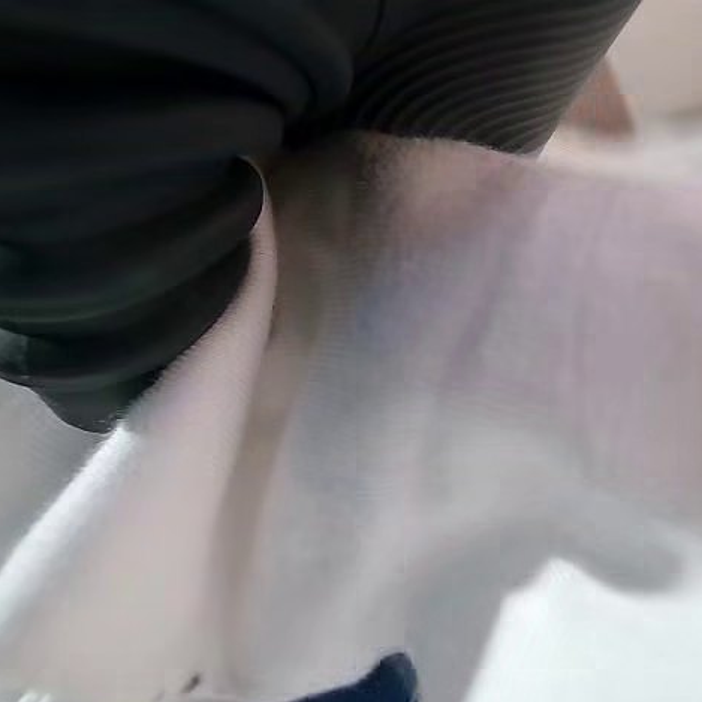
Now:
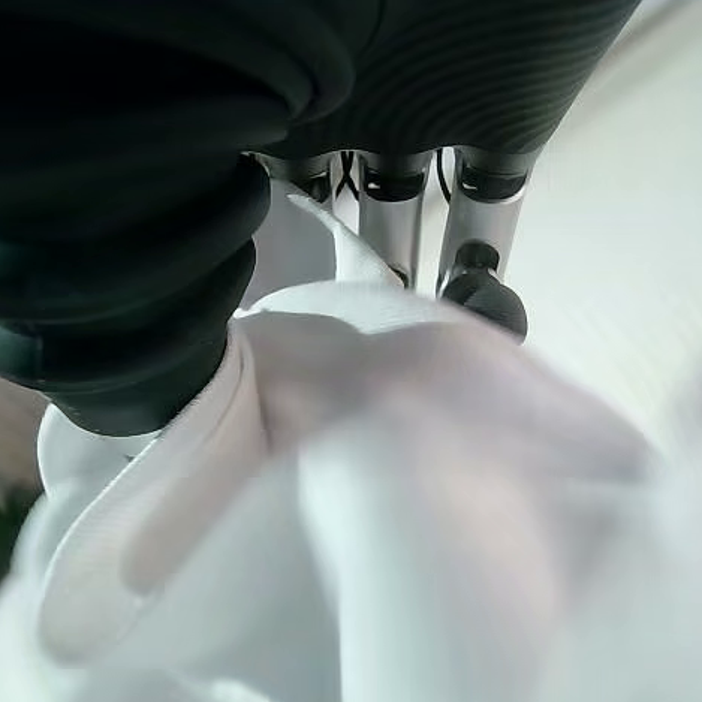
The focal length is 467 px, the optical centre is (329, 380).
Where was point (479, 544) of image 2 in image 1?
out of view
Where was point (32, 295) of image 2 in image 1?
on the gripper
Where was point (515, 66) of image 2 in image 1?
on the gripper
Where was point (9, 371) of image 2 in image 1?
on the gripper
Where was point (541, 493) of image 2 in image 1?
out of view
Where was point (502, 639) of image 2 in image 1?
out of view
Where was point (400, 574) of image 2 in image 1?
out of view
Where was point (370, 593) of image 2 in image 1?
out of view
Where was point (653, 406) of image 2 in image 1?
out of view
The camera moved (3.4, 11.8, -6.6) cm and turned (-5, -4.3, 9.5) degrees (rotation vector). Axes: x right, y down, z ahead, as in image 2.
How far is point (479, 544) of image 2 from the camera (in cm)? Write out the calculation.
Same point in image 1: out of view, so can't triangulate
Estimated depth ≈ 9.7 cm
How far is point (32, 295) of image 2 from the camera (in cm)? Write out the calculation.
Same point in image 1: it moves with the camera, so can't triangulate
Estimated depth ≈ 5.2 cm
